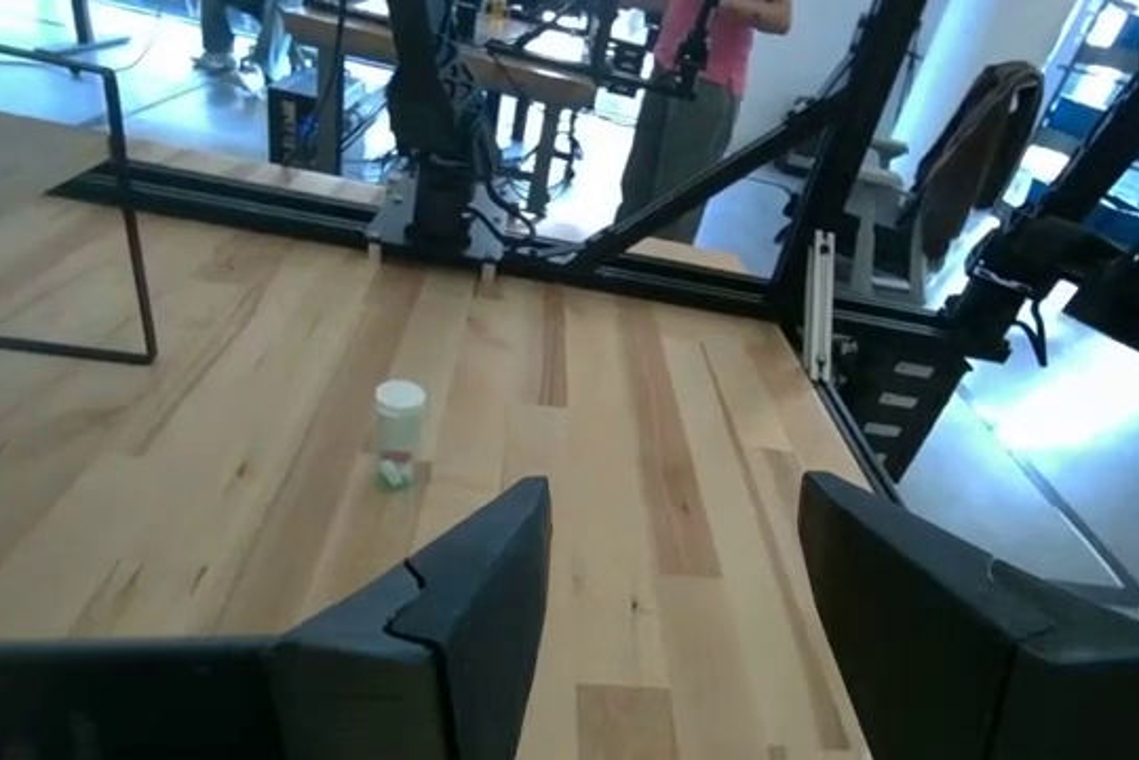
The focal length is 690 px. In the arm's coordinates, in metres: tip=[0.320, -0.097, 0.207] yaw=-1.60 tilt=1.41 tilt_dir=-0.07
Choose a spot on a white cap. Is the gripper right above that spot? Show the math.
White cap: pixel (401, 397)
Going straight down, the gripper lands: below the image
Gap right in the image: about -0.094 m
Gap up in the image: about 0.237 m
Image right, in the arm's axes = (cos(yaw), sin(yaw)) = (cos(-1.60), sin(-1.60)) = (-0.029, -1.000)
Image up, in the arm's axes = (-sin(yaw), cos(yaw)) = (1.000, -0.029)
Move = gap right * image right + gap up * image up = -0.094 * (-0.029, -1.000) + 0.237 * (1.000, -0.029) = (0.240, 0.087) m
Target = tip + move = (0.320, -0.097) + (0.240, 0.087) = (0.560, -0.010) m
Distance to move = sqrt(0.240^2 + 0.087^2) = 0.255 m
Lined up (within 0.02 m)? 0.255 >= 0.02, so no
